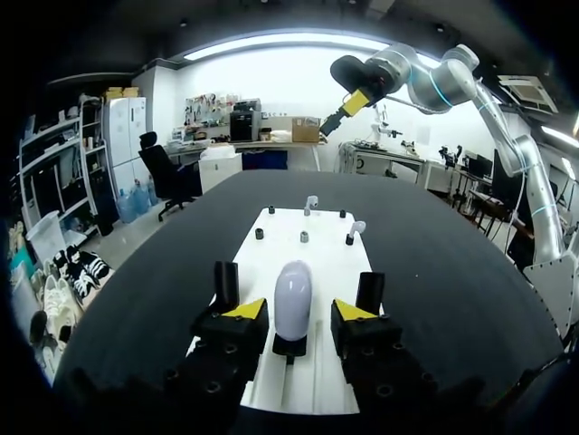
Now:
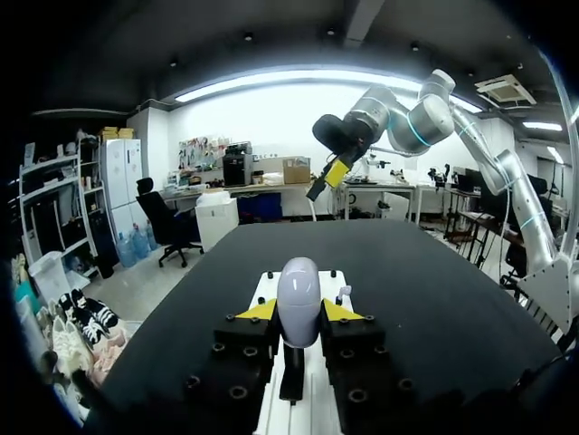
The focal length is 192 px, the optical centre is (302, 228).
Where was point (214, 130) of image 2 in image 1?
[223, 88]
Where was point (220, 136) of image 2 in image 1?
[229, 93]
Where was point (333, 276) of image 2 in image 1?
[342, 217]
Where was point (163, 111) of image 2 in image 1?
[170, 69]
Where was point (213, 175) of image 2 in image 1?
[220, 131]
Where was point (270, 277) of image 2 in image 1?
[271, 213]
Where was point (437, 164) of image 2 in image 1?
[449, 144]
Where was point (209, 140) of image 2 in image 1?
[217, 97]
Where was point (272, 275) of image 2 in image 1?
[274, 212]
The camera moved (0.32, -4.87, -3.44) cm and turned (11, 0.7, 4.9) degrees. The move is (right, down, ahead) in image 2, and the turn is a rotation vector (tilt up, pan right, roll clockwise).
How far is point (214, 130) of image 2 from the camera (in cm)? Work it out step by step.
Same point in image 1: (223, 88)
Lens distortion: too large to triangulate
Depth by eye ≈ 281.7 cm
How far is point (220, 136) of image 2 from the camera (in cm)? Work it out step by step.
Same point in image 1: (229, 93)
Lens distortion: too large to triangulate
Depth by eye ≈ 284.6 cm
